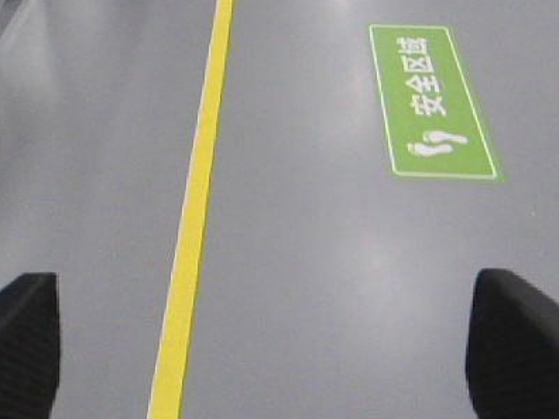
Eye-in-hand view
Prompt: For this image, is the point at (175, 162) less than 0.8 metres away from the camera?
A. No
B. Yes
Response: A

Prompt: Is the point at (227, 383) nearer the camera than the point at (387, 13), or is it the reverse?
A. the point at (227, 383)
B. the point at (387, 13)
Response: A

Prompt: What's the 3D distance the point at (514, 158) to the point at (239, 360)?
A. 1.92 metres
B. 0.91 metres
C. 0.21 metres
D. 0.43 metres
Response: B

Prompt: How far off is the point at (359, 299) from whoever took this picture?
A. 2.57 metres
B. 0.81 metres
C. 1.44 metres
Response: C

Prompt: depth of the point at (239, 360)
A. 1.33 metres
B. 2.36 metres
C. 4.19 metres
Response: A

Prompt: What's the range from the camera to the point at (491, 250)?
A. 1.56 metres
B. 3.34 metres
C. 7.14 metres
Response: A

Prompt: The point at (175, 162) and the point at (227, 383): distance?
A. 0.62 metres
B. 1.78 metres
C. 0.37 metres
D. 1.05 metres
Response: A

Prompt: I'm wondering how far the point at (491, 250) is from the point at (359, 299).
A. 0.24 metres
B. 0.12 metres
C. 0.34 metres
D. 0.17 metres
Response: C

